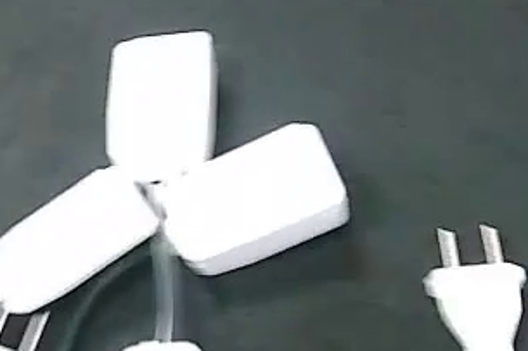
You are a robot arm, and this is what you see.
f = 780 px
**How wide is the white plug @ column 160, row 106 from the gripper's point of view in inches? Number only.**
1.3

